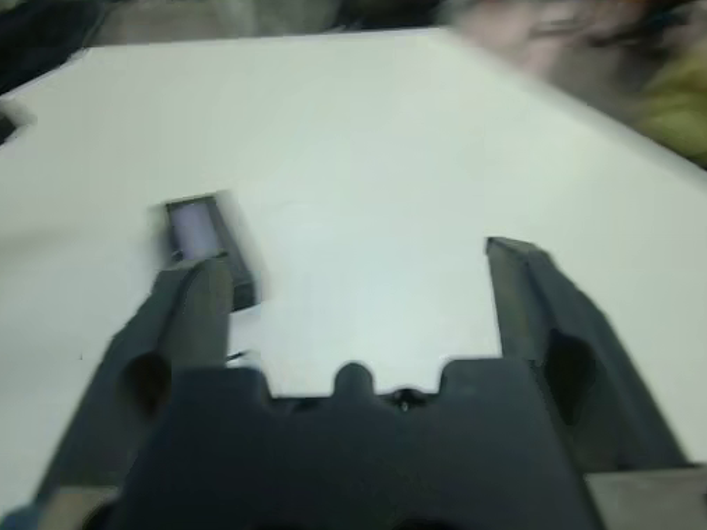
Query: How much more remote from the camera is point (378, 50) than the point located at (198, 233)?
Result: 46.0 cm
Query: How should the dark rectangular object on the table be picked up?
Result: It should be grasped gently by its opposite sides, with the jaws aligned to its length.
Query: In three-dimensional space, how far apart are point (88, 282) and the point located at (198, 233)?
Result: 8.2 cm
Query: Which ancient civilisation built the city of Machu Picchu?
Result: Machu Picchu was built by the Inca civilisation.
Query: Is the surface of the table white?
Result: Yes, it is white.
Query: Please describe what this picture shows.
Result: The picture shows a blurred view past the dark jaws of a gripper toward a white tabletop, on which a dark rectangular object with a greyish-purple panel rests near the left jaw.
